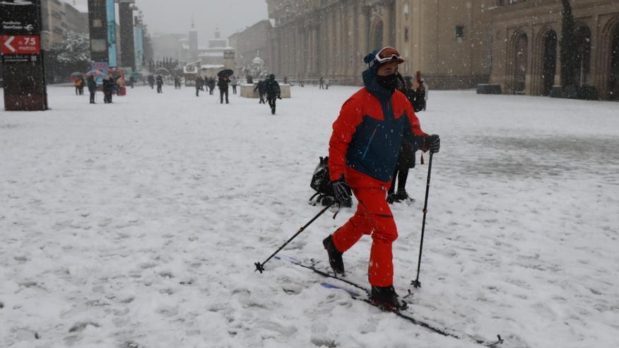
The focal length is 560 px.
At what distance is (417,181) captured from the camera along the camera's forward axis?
9.04 metres

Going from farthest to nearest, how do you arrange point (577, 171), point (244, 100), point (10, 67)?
1. point (244, 100)
2. point (10, 67)
3. point (577, 171)

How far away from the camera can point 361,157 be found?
4048 mm

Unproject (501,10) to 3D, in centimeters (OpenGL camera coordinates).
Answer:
(1454, 1237, -4231)

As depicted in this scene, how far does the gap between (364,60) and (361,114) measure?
45 cm

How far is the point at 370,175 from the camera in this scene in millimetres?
4069

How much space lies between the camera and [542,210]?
23.3 ft

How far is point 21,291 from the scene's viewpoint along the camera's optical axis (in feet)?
14.6

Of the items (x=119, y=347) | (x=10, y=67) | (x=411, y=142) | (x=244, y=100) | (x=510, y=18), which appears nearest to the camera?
(x=119, y=347)

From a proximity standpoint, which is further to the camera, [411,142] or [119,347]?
[411,142]

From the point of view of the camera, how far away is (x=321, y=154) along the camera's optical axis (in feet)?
37.6

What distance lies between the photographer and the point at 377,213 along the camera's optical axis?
402 centimetres

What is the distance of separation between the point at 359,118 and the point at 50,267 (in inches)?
120

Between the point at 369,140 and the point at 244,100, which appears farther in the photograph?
the point at 244,100

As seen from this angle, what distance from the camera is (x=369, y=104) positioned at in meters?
4.01

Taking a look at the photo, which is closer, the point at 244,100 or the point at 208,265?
the point at 208,265

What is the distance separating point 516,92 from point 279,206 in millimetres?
38917

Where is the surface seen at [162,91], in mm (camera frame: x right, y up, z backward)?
(-13759, 7732, -52531)

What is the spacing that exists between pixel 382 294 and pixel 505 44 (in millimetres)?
41938

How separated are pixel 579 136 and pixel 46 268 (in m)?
13.6

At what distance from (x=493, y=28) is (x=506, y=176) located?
3786 cm

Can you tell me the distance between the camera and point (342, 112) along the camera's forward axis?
13.0 feet

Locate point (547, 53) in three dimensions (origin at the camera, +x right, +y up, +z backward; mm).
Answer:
(16568, 8396, -38886)
